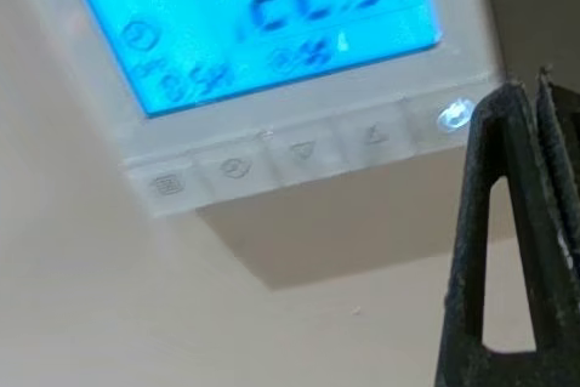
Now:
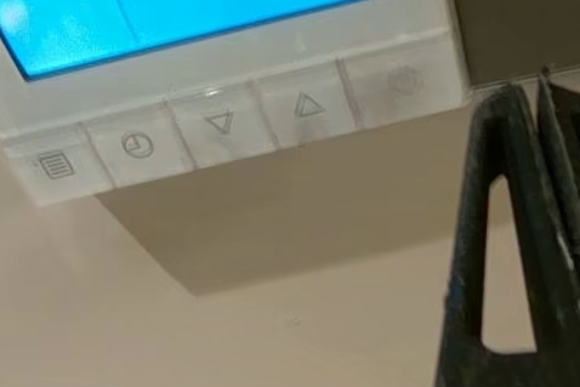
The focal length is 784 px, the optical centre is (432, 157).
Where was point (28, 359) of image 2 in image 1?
[133, 346]
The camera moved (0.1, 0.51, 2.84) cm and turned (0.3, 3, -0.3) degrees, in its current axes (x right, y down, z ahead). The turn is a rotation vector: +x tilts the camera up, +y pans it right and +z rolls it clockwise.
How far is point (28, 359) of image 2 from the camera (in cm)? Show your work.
Match in image 1: (133, 346)
Lens distortion: small
With the camera's turn undone = (133, 346) rotated by (-0.3, -3, 0.3) degrees = (84, 353)
Shift in x = 84 − 28 = 56 px
Pixels from centre = 84 − 432 = -348 px
Depth = (focal length × move right − pixels from centre × move ahead) / shift = (784 × 0.1 − (-348) × 2.84) / 56 = (78.4 − (-988.32)) / 56 = 1066.72 / 56 = 19.0 cm
